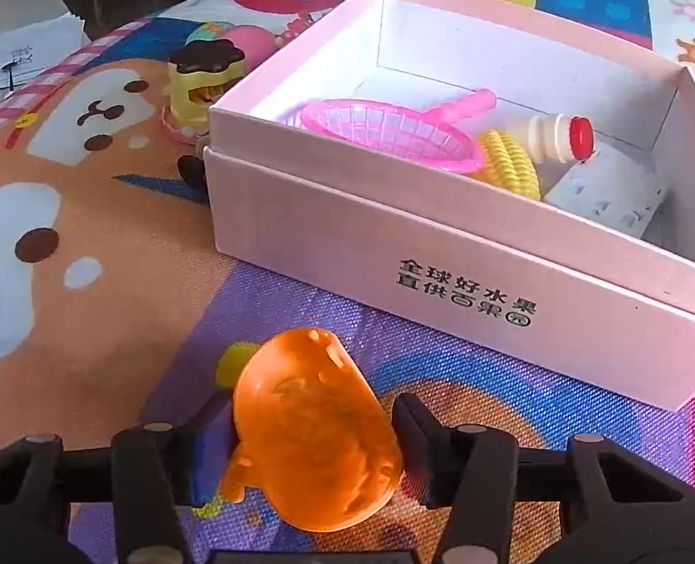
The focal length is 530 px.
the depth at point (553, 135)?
24.3 cm

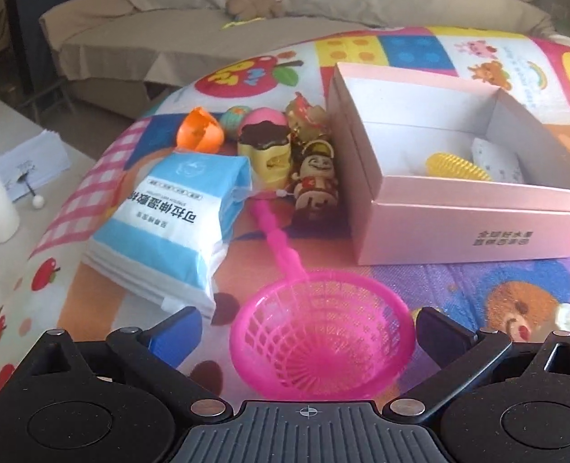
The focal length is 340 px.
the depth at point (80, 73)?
135.6 cm

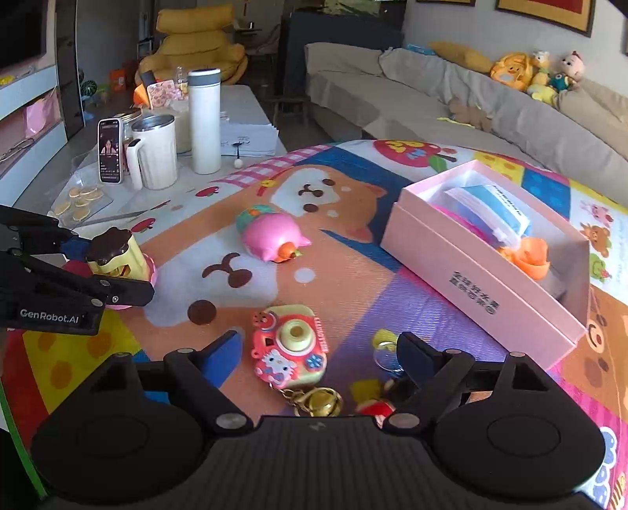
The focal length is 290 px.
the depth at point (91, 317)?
11.5 cm

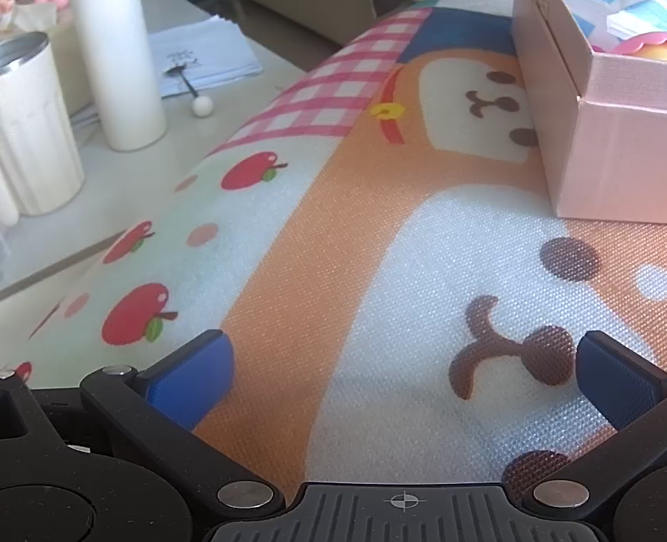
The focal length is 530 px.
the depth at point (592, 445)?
12.9 cm

